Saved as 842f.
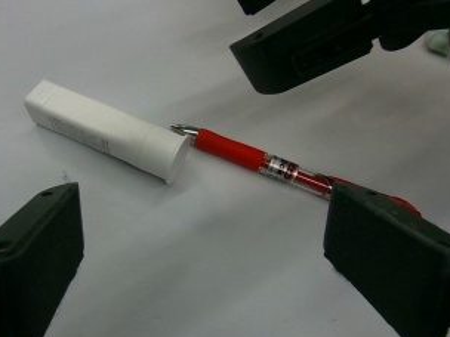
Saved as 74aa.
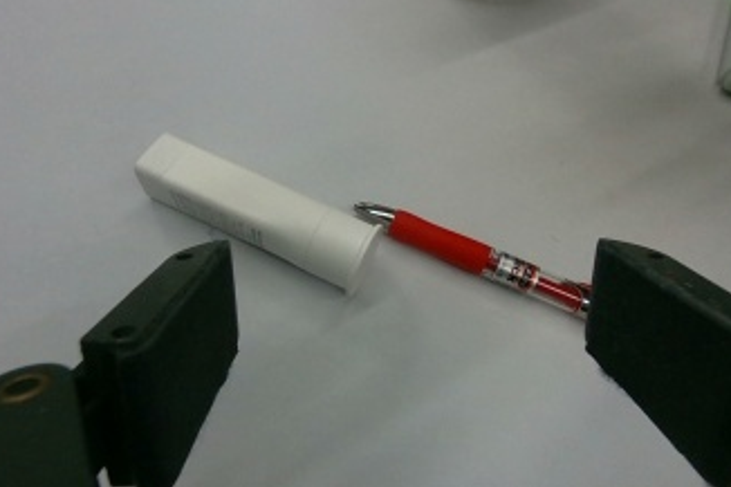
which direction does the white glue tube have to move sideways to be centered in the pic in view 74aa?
right
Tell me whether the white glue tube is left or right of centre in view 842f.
left
